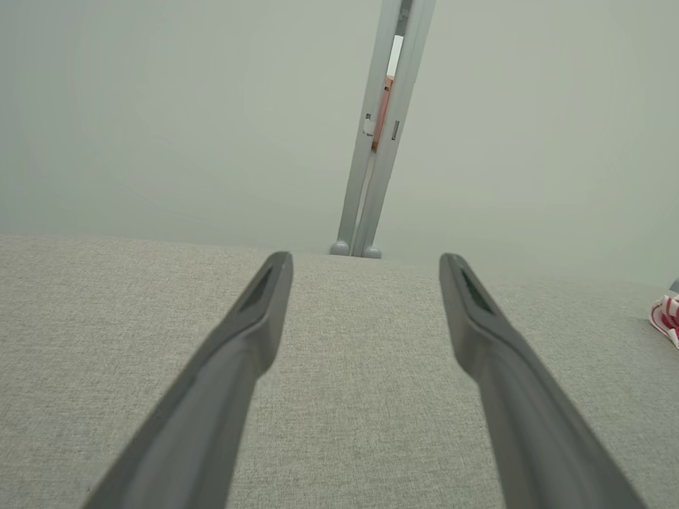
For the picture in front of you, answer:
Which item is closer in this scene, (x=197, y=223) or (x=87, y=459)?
(x=87, y=459)

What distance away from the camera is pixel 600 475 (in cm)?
5.2

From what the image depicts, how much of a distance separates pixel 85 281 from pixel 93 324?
6.6 cm

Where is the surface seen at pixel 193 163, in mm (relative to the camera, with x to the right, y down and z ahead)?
(-258, -162, 653)

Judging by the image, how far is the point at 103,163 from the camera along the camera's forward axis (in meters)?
0.63

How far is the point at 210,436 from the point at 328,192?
0.67 metres

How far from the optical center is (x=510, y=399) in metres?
0.07

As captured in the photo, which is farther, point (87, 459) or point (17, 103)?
point (17, 103)

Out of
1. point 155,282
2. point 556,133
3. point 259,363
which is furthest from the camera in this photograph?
point 556,133

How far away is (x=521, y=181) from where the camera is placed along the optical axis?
749 mm

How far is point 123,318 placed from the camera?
0.933ft

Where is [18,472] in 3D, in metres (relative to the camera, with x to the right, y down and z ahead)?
(-0.160, 0.109, 0.181)

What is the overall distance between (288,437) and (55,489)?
0.382ft

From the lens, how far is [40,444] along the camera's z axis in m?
0.19

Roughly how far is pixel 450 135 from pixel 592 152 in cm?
32.9

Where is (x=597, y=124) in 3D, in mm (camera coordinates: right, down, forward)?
(528, -266, 710)

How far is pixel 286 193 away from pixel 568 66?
0.58 meters

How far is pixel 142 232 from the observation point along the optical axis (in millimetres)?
699

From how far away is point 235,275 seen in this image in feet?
1.20

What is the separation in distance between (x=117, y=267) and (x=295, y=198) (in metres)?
0.40

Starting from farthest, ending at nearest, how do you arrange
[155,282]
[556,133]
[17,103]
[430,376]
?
[556,133], [17,103], [155,282], [430,376]

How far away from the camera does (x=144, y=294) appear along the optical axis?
313mm

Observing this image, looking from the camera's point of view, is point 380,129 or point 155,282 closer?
point 155,282
